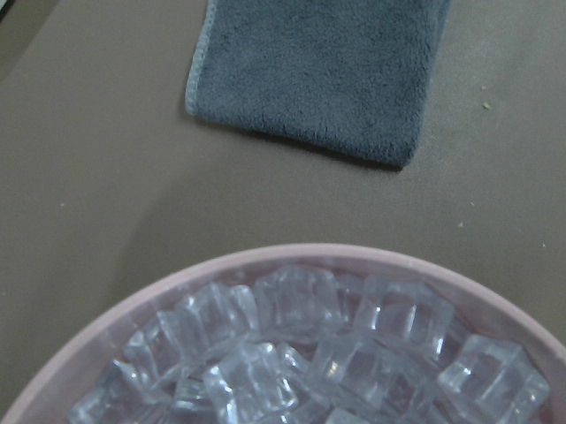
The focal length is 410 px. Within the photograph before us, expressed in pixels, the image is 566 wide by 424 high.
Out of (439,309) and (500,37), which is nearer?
(439,309)

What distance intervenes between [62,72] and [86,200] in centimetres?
7.1

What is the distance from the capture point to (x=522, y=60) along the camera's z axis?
0.231m

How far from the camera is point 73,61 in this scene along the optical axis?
22.0cm

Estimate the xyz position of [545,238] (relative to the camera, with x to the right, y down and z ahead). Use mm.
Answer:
(142, 15, 222)

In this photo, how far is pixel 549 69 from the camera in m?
0.231

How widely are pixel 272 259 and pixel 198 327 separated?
36 millimetres

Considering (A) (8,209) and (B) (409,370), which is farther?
(A) (8,209)

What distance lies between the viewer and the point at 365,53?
0.710ft

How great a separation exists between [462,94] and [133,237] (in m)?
0.195

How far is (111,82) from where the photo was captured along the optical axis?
8.67 inches

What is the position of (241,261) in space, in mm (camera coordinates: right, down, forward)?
(-16, 19, 151)

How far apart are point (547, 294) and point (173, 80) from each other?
23.2 cm

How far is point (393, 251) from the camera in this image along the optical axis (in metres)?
0.218

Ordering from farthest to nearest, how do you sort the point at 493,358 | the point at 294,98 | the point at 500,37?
the point at 500,37 > the point at 294,98 > the point at 493,358

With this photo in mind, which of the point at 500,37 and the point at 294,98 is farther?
the point at 500,37

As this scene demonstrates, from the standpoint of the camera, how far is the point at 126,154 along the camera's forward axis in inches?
8.54

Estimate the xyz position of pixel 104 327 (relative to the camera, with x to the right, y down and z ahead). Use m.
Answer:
(-0.060, 0.039, 0.138)

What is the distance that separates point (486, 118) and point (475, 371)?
14.7 cm

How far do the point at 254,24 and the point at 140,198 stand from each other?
110 mm

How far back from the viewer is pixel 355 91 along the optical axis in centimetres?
21.4

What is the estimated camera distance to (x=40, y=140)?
0.216m

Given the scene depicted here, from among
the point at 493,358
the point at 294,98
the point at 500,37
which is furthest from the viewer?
the point at 500,37
